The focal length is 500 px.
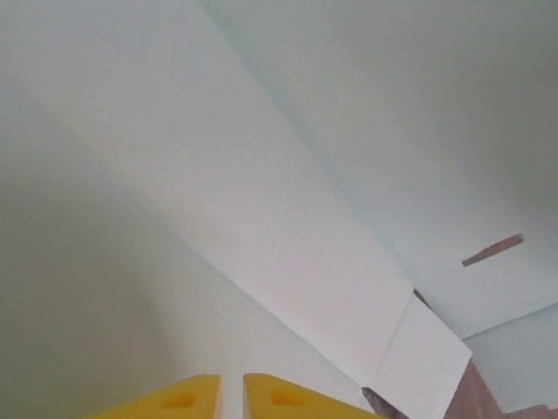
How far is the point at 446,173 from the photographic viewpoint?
0.15 m

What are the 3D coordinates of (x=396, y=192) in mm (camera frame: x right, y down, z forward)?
(35, -5, 158)

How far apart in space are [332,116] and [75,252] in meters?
0.08

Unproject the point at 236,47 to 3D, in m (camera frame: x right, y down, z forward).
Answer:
(-0.011, -0.041, 0.128)

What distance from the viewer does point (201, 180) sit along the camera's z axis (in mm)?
117

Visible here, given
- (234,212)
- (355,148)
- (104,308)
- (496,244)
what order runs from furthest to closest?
1. (496,244)
2. (355,148)
3. (234,212)
4. (104,308)

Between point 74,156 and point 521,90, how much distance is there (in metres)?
0.11

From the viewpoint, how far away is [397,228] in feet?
0.56

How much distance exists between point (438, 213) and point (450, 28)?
0.06 m

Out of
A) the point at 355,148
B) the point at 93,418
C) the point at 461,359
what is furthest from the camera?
the point at 461,359

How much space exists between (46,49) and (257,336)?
0.268 feet

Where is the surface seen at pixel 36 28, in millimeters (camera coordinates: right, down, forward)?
(-45, -34, 89)

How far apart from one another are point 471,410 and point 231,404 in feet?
0.56

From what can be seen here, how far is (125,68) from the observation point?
0.10 meters

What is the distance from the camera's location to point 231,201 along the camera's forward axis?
124 mm

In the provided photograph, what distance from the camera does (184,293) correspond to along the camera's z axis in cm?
11.0

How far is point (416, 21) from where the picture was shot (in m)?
0.12

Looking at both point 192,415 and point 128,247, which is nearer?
point 192,415

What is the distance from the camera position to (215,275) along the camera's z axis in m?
0.12

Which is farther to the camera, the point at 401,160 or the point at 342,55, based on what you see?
the point at 401,160

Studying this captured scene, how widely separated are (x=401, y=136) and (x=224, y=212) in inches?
2.19

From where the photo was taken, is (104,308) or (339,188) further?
(339,188)

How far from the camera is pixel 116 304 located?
9.5 centimetres
